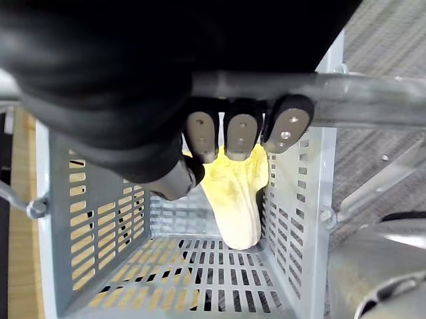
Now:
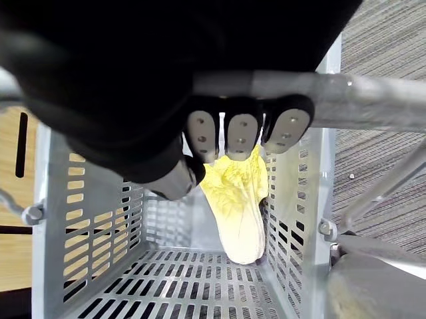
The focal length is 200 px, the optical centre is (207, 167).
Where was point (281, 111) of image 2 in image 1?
on the gripper
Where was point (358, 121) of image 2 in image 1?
on the gripper
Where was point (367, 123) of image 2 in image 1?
on the gripper
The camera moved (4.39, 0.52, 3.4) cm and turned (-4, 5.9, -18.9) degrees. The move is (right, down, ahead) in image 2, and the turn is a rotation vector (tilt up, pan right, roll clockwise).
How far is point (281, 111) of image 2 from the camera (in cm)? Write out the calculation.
Match in image 1: it moves with the camera, so can't triangulate
Depth by eye: about 7.3 cm
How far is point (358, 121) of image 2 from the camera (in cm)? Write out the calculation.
Match in image 1: it moves with the camera, so can't triangulate
Depth by eye: about 7.9 cm
